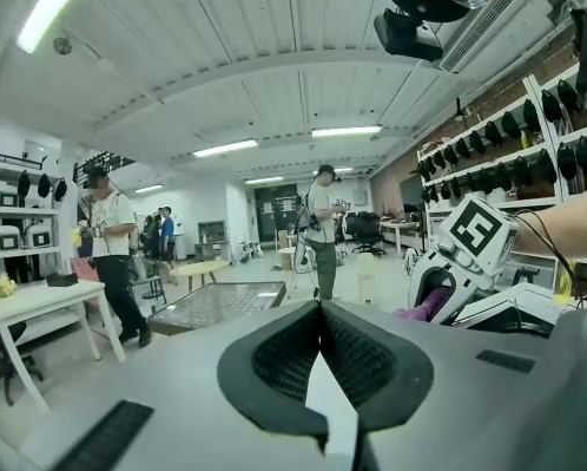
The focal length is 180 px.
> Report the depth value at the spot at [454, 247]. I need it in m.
About 0.18 m
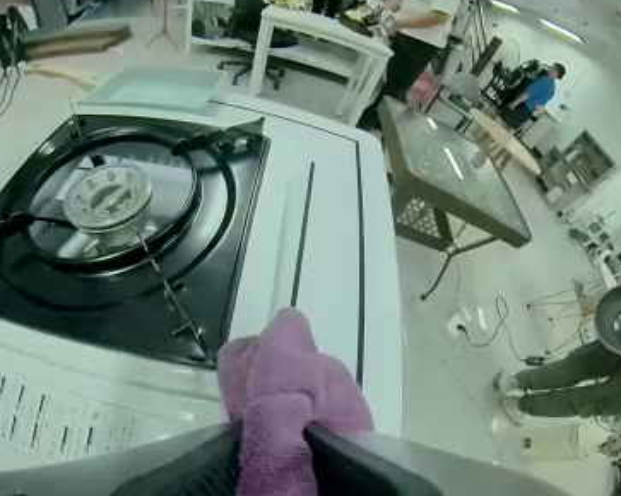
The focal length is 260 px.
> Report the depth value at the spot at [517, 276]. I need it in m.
About 2.02 m
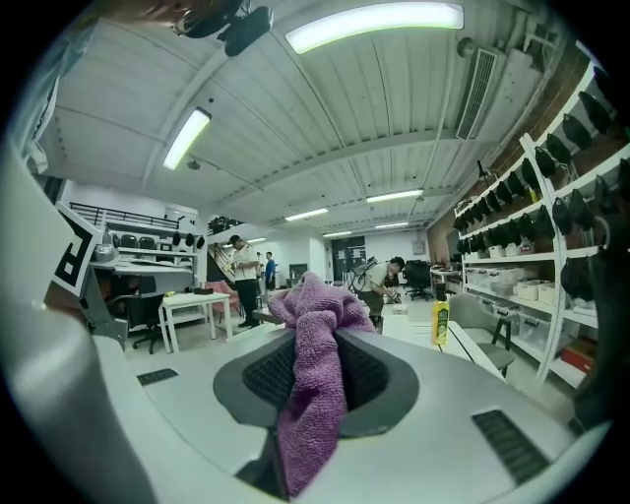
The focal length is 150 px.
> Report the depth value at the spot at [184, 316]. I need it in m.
About 2.32 m
